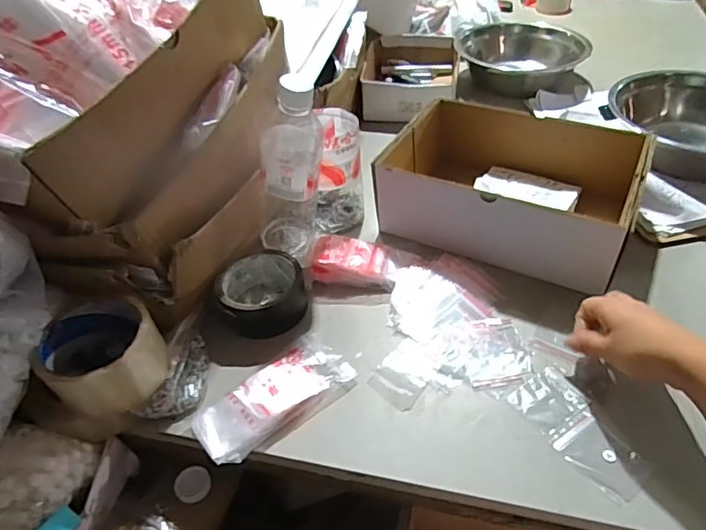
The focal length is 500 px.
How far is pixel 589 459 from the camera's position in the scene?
407 mm

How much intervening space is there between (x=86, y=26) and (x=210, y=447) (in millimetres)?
360

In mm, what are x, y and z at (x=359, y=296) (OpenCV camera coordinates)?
(8, 37, 577)

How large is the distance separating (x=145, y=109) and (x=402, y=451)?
360 millimetres

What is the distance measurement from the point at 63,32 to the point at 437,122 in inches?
19.03

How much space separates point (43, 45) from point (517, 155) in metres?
0.56

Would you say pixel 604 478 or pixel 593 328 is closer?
pixel 604 478

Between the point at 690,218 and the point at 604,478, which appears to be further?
the point at 690,218

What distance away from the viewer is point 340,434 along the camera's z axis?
45.3cm

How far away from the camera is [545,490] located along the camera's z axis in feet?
1.28

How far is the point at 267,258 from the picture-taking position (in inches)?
22.33

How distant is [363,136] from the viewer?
830 millimetres

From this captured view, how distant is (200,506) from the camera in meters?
0.49

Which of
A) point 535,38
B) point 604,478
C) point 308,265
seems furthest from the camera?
point 535,38

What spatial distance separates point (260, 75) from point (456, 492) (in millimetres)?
447

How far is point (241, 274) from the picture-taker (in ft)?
1.89

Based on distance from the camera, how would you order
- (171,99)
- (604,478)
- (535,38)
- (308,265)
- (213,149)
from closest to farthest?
(604,478) < (171,99) < (213,149) < (308,265) < (535,38)

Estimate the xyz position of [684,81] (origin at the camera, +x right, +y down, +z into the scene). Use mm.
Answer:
(508, -282, 723)

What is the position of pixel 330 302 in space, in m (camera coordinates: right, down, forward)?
(-0.024, 0.043, 0.577)

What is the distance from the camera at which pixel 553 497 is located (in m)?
0.39

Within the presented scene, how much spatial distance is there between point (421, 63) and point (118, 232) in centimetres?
80.2

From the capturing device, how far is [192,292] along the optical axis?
1.724ft

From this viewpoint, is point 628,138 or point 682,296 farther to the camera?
point 628,138
